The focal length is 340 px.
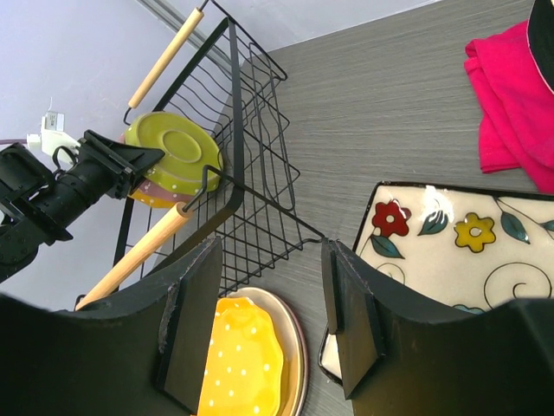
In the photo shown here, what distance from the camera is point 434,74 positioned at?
0.436m

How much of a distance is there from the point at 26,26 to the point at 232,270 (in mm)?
566

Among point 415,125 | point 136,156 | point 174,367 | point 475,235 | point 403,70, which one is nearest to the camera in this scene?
point 174,367

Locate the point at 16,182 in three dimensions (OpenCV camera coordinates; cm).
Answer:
(-31.7, -3.0, 40.5)

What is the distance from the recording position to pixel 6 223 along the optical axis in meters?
0.405

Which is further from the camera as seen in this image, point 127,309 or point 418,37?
point 418,37

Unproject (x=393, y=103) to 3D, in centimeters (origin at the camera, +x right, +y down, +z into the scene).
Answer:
(15.8, -14.2, 46.3)

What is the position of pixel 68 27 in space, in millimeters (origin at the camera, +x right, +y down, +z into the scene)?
(-397, -341, 635)

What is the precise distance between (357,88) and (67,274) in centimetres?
67.8

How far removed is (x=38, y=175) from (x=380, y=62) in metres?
0.497

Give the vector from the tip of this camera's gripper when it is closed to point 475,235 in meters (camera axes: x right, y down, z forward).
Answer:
(0.175, 0.006, 0.144)

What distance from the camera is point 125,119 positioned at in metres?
0.727

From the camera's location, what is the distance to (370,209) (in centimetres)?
36.7

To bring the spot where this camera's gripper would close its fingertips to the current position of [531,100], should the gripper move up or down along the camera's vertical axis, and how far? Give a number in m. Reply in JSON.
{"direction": "up", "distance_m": 0.121}

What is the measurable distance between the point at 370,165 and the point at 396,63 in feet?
0.530

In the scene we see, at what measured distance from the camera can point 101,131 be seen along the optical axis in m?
0.703

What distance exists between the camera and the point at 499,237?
0.280 metres

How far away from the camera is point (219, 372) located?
1.509 feet

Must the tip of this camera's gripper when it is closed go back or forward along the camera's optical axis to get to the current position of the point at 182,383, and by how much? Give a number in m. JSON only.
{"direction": "back", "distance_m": 0.057}

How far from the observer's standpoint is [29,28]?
600 millimetres

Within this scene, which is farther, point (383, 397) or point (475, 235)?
point (475, 235)

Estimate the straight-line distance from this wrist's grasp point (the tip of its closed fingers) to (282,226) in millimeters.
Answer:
367

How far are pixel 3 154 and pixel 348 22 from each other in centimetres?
54.9

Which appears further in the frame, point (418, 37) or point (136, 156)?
point (136, 156)

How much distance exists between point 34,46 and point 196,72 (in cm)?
30.2

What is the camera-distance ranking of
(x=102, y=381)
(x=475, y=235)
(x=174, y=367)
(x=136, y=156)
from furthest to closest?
(x=136, y=156) > (x=475, y=235) > (x=174, y=367) > (x=102, y=381)

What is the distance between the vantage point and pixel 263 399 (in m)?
0.395
